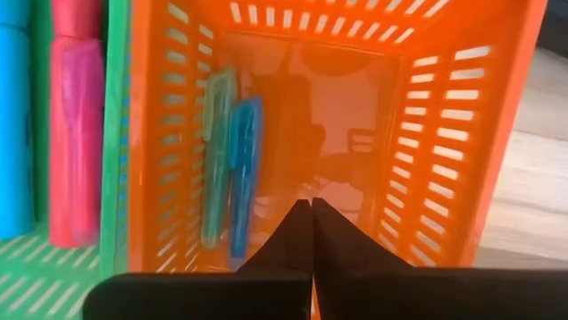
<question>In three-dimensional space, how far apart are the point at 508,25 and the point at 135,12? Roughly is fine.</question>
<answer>0.11 m.</answer>
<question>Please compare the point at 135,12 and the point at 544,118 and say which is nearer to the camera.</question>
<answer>The point at 135,12.</answer>
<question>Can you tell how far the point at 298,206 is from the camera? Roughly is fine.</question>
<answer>0.10 m.</answer>
